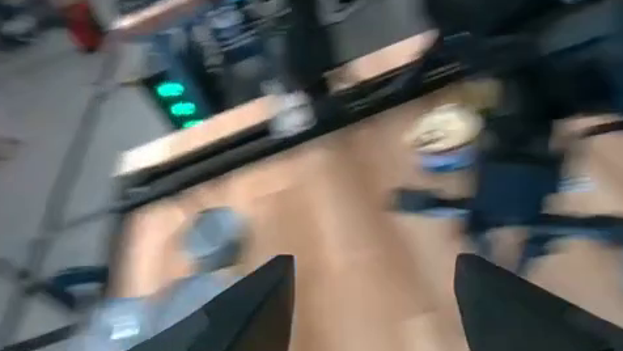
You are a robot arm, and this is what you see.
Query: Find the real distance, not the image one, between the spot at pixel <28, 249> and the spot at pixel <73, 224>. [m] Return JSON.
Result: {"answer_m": 0.271}
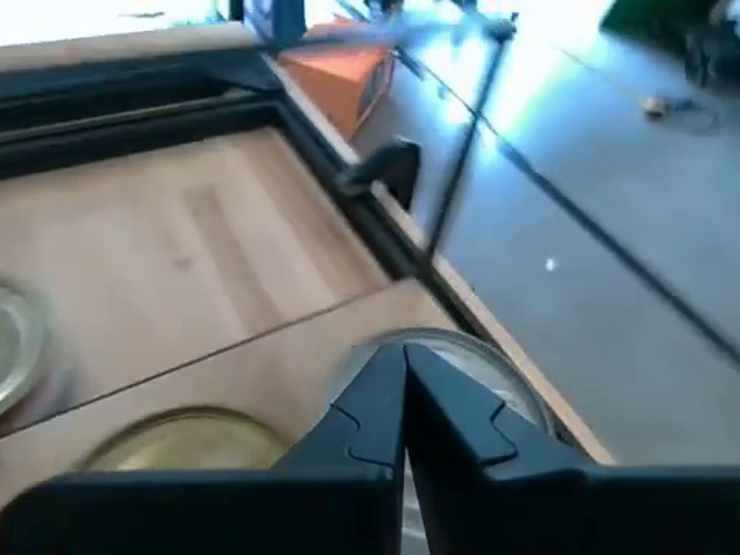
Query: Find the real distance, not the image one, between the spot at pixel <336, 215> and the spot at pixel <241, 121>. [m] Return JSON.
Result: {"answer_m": 0.120}
